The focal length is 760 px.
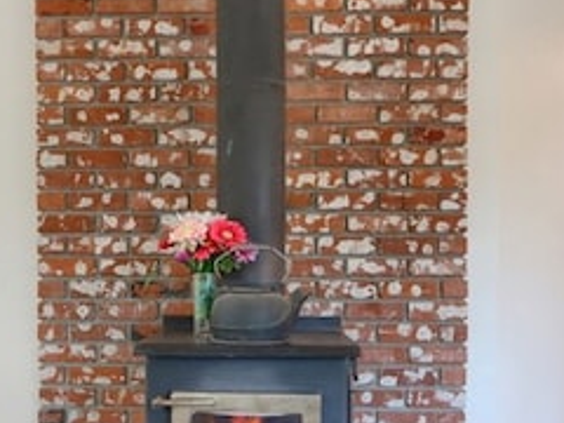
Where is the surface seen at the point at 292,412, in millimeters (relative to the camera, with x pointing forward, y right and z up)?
(1950, 25, -527)

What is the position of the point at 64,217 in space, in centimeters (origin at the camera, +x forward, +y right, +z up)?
(271, -79, -2)

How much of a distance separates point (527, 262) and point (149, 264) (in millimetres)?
1422

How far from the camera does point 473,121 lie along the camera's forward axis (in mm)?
2812

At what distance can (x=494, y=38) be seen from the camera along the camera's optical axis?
284 centimetres

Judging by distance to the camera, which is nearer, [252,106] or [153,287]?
[252,106]

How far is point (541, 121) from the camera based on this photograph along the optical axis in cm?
304

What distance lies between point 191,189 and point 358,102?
0.67m

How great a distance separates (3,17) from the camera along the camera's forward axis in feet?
9.18

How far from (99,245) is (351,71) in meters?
1.10

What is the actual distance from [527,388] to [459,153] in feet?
3.08

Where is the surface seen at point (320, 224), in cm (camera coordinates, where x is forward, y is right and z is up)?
(273, 13, -5)

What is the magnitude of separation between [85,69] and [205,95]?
445 mm

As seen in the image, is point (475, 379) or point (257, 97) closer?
point (257, 97)

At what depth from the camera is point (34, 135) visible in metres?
2.77

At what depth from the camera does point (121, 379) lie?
8.79 ft

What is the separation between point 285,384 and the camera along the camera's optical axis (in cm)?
195

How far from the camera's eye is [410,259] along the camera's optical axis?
2.72 meters

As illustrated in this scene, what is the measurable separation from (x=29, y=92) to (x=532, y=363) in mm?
2151

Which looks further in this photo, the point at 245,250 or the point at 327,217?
the point at 327,217

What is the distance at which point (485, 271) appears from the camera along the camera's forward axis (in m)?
2.77
